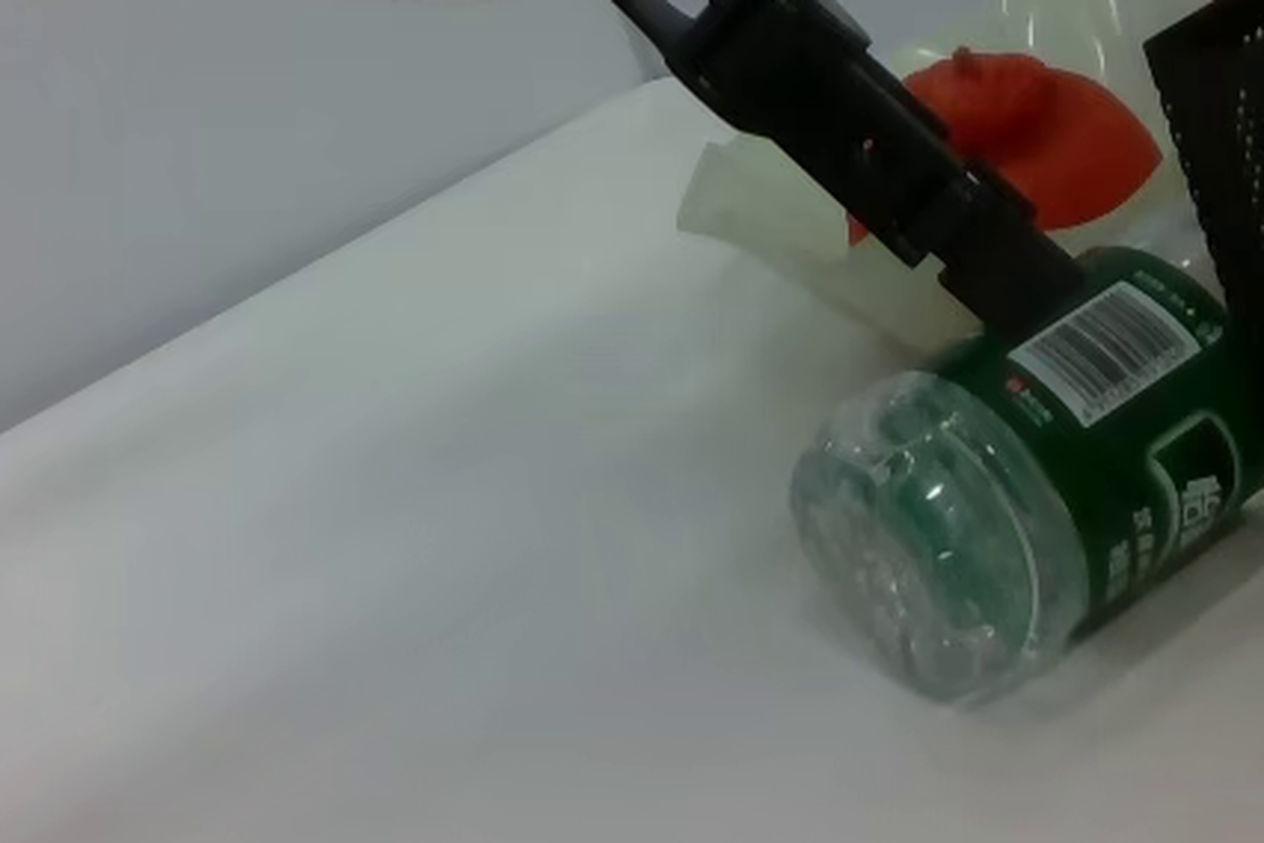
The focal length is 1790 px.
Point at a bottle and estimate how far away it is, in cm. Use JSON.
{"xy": [1031, 485], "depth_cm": 32.4}
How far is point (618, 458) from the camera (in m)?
0.53
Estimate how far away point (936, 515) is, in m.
0.33
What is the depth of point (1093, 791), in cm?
31.5
